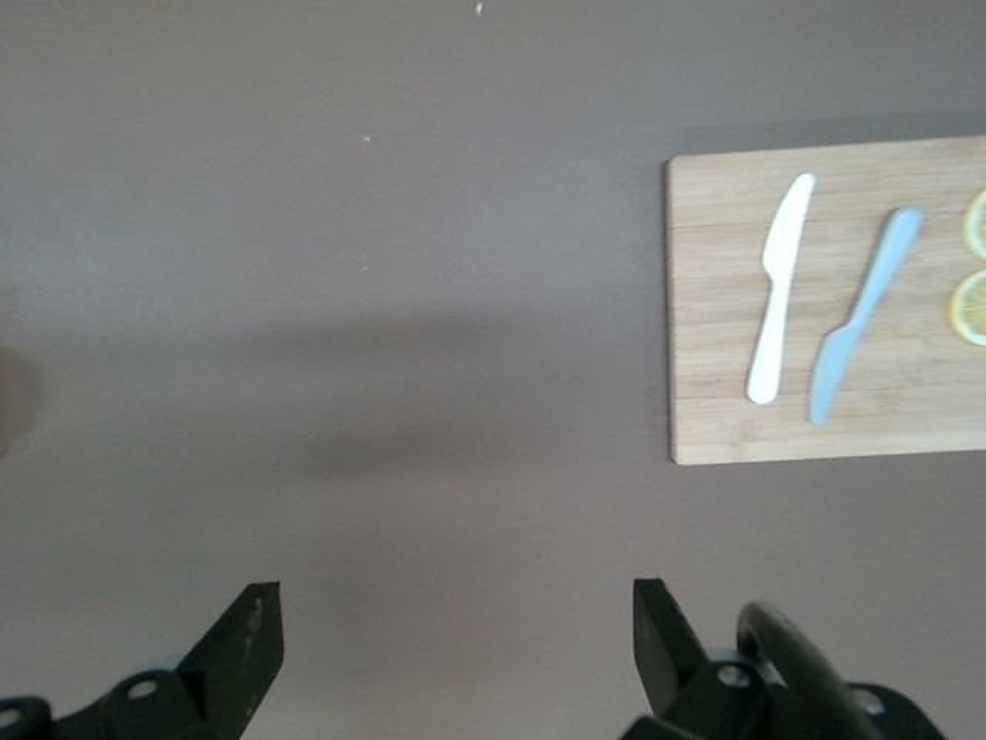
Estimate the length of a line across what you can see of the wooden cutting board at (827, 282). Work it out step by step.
Physical span ≈ 23.8 cm
Opposite edges: (824, 147), (833, 456)
Span in the image = √((833 - 824)² + (456 - 147)²) = 309 px
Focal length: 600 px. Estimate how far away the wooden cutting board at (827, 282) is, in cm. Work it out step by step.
Distance from the camera = focal length × physical span / span in the image = 600 × 23.8 / 309 = 46.2 cm
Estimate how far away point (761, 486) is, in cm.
48.8
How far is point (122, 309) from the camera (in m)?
0.476
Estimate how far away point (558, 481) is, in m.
0.492
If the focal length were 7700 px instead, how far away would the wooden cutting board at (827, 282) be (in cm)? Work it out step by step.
Distance from the camera = focal length × physical span / span in the image = 7700 × 23.8 / 309 = 593.1 cm
